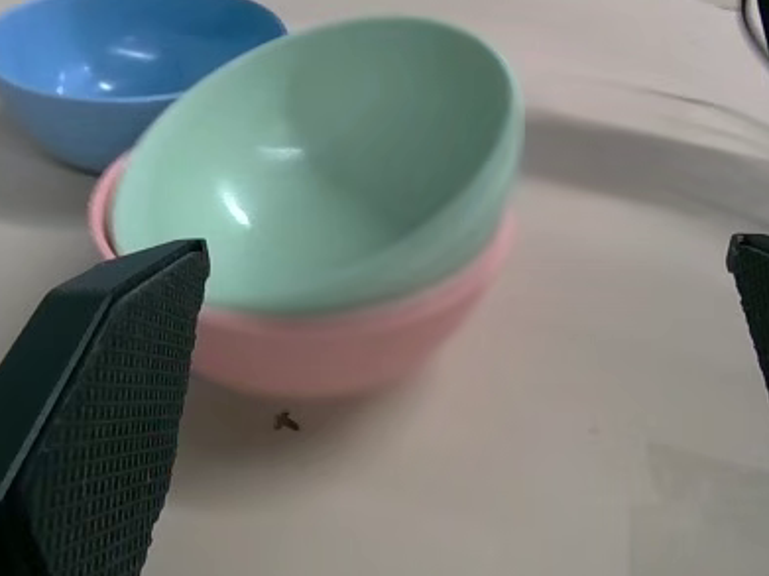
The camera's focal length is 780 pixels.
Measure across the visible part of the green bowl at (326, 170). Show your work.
True size ≈ 12.6 cm
Endpoints: (110, 225), (522, 122)
Size in pixels = sqrt((522 - 110)^2 + (225 - 122)^2) = 425 px
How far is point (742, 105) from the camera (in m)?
0.485
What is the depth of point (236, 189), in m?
0.281
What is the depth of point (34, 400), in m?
0.063
